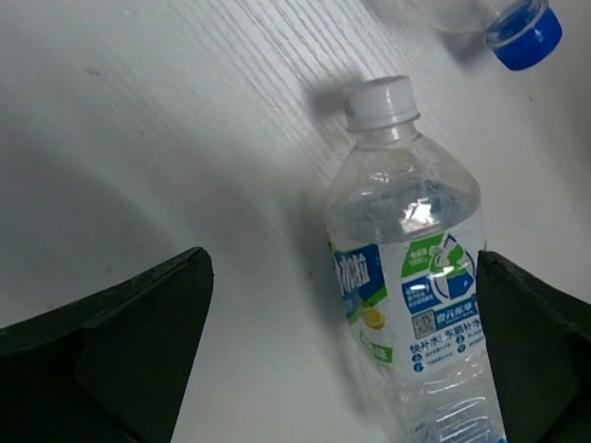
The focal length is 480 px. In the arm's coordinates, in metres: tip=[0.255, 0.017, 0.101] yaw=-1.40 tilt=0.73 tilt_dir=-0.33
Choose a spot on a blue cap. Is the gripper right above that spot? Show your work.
Blue cap: at (526, 39)
Going straight down, the gripper lands at: (276, 196)
Gap right in the image ≈ 0.104 m
Gap up in the image ≈ 0.071 m
Image right, in the arm's axes = (cos(yaw), sin(yaw)) = (cos(-1.40), sin(-1.40)) = (0.170, -0.985)
Image up, in the arm's axes = (-sin(yaw), cos(yaw)) = (0.985, 0.170)
Move = gap right · image right + gap up · image up = 0.104 · (0.170, -0.985) + 0.071 · (0.985, 0.170) = (0.088, -0.090) m
Target = tip + move = (0.255, 0.017) + (0.088, -0.090) = (0.343, -0.073) m
Length of the move = √(0.088² + (-0.090)²) = 0.126 m
Lined up (within 0.02 m)? 0.126 ≥ 0.02, so no
